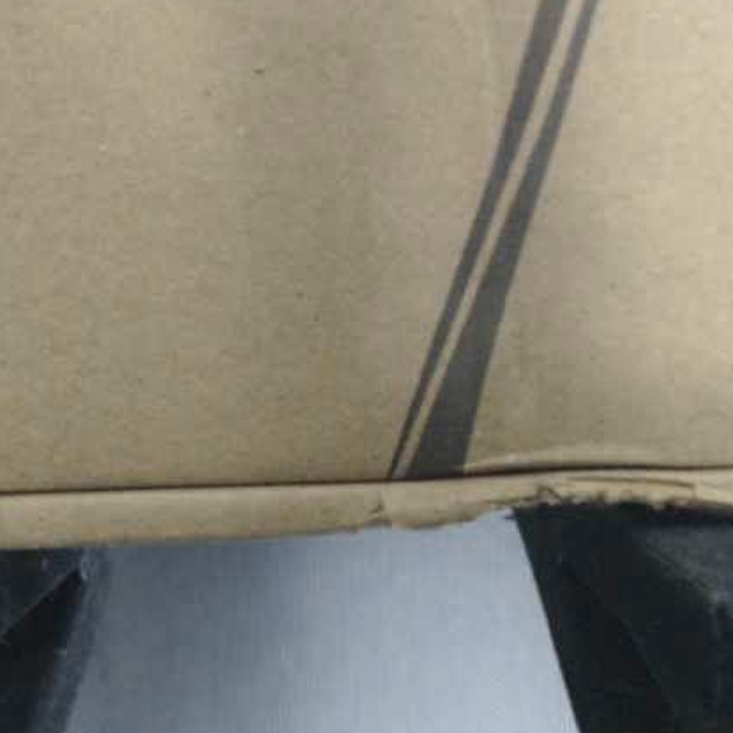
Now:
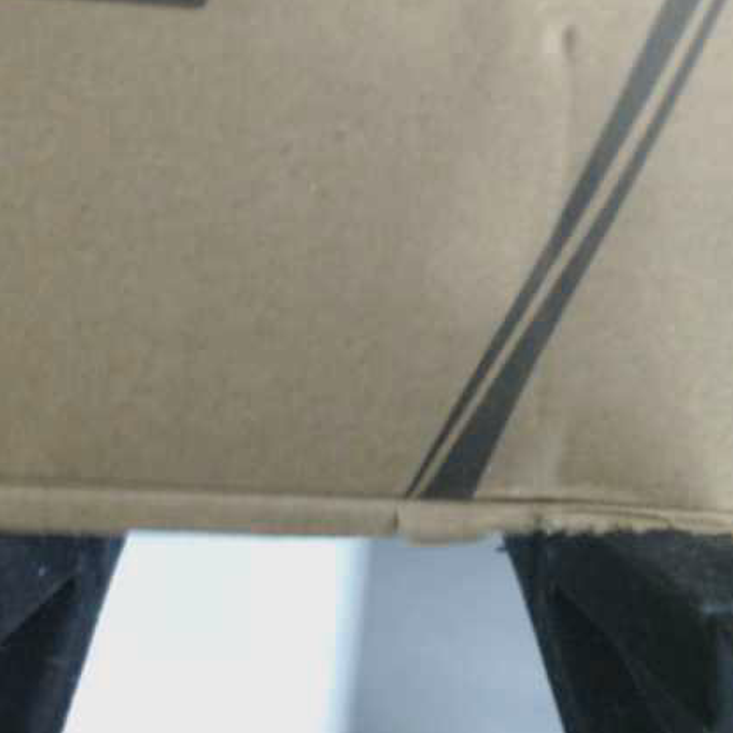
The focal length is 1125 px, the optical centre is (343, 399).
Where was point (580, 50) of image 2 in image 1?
out of view
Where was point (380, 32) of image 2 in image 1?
out of view
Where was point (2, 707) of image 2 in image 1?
on the gripper
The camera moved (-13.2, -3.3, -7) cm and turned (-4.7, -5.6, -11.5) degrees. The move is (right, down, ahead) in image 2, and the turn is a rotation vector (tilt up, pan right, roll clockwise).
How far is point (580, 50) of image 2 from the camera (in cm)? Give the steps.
Same point in image 1: out of view, so can't triangulate
Depth by eye ≈ 12.1 cm
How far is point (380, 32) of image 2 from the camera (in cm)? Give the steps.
Same point in image 1: out of view, so can't triangulate
Depth by eye ≈ 12.1 cm
